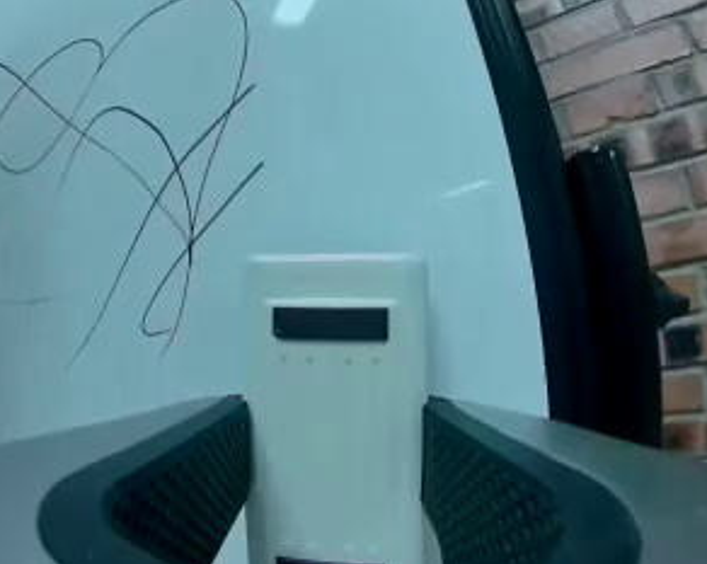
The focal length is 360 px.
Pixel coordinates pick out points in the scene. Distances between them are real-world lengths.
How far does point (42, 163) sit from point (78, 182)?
0.037m

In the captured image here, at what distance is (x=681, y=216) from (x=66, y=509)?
53.9 centimetres

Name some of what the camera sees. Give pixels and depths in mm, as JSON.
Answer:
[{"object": "white eraser", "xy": [337, 422], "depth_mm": 97}]

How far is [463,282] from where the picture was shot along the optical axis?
0.413 feet

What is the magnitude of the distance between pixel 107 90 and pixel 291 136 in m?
0.111

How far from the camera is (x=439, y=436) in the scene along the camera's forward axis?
0.288ft

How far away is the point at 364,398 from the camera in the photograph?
0.098 m

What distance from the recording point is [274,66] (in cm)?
13.8

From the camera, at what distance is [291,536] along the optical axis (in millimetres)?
95

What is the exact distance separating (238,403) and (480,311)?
83 mm

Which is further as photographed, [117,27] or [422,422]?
[117,27]

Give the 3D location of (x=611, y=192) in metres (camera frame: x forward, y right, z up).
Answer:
(0.109, 0.089, 0.028)

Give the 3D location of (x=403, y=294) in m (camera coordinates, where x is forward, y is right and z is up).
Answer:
(0.098, 0.013, -0.003)

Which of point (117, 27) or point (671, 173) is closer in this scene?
point (117, 27)

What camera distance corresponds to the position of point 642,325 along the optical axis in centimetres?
10.7

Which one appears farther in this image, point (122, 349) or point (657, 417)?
point (122, 349)

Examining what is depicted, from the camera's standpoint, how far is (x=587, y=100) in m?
0.403

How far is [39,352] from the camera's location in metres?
0.155
